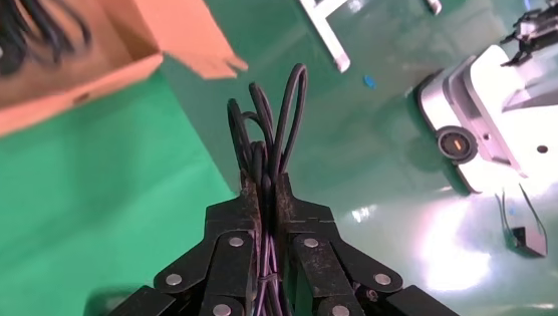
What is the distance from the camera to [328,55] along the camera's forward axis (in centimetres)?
175.7

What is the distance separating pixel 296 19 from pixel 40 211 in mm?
1473

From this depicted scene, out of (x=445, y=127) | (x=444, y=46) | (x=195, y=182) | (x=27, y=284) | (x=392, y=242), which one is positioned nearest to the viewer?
(x=27, y=284)

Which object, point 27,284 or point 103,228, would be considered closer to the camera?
point 27,284

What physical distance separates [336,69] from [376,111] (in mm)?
244

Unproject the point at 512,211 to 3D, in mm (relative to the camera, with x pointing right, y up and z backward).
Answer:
(1114, -259, -2204)

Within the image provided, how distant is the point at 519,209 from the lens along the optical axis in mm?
2256

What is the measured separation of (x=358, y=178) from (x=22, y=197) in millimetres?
1396

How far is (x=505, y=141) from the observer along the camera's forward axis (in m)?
1.775

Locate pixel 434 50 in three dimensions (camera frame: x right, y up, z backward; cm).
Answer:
(73.0, 50.9, -219.2)

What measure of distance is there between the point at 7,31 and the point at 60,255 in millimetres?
220

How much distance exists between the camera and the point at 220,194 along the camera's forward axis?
496 mm

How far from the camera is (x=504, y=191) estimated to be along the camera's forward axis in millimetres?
2215

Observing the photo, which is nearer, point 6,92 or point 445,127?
point 6,92

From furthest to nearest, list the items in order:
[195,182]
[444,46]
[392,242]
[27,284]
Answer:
1. [444,46]
2. [392,242]
3. [195,182]
4. [27,284]

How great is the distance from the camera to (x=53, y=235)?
0.369 meters

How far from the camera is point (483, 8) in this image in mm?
2580

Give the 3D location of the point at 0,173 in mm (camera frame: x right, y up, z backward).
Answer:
(-243, -13, -358)

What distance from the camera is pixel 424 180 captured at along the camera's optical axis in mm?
1892

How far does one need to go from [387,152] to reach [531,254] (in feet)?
3.361

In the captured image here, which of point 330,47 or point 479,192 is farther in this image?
point 479,192

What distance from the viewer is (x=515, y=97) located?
5.856ft

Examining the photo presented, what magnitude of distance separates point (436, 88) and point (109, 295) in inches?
69.67
